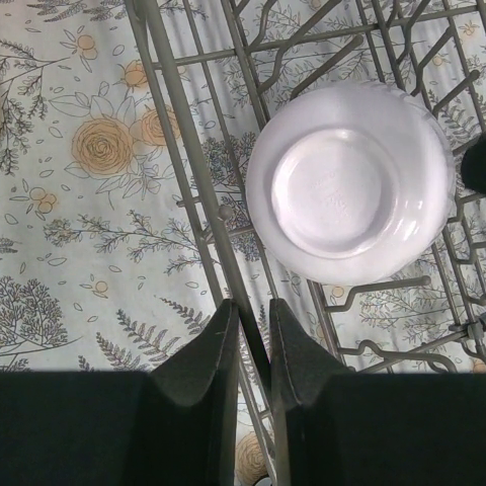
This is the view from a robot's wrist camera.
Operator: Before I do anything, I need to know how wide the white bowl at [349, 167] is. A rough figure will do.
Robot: 4 in
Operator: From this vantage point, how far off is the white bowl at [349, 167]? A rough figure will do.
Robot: 8 in
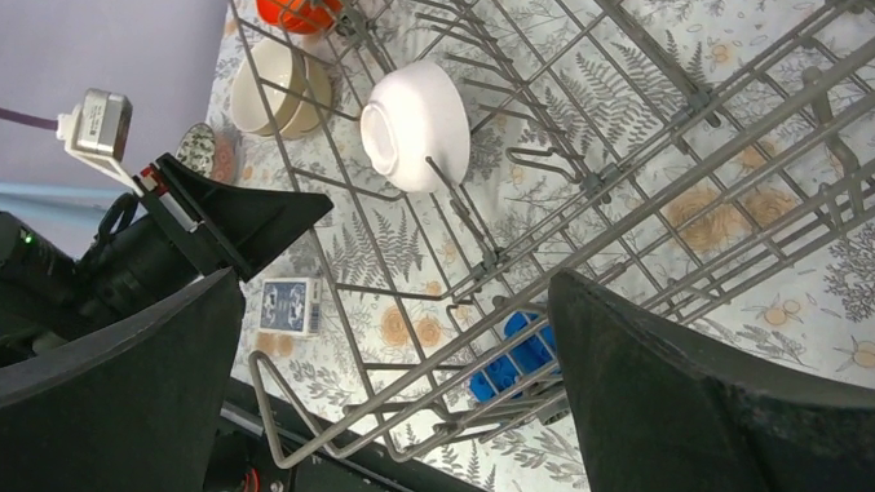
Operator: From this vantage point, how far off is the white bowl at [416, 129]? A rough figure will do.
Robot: 16 in
